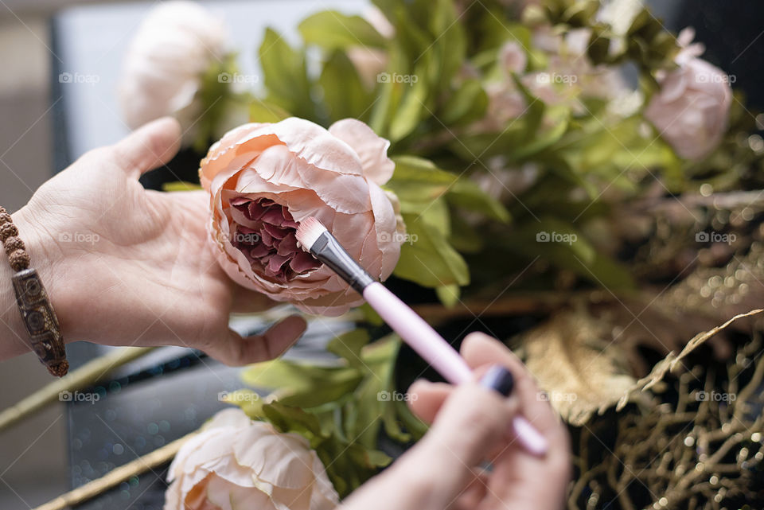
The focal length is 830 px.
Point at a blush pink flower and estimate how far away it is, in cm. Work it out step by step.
Location: (298, 192)
Endpoints: (204, 159), (398, 256)
Size in pixels = √((398 - 204)² + (256 - 159)²) = 217 px
True size ≈ 8.8 cm
Distance = focal length · true size / size in pixels = 830 · 8.8 / 217 = 33.7 cm
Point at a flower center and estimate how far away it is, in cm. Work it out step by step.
Location: (269, 239)
Endpoints: (235, 198), (298, 274)
Size in pixels = √((298 - 235)² + (274 - 198)²) = 99 px
True size ≈ 4.1 cm
Distance = focal length · true size / size in pixels = 830 · 4.1 / 99 = 34.4 cm
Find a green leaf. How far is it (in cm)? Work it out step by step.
Location: (303, 382)
Endpoints: (241, 375), (357, 385)
Size in pixels = √((357 - 241)² + (385 - 375)²) = 116 px
True size ≈ 5.9 cm
Distance = focal length · true size / size in pixels = 830 · 5.9 / 116 = 42.2 cm
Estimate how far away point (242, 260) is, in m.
0.339
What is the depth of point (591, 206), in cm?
49.3
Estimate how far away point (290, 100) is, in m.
0.480
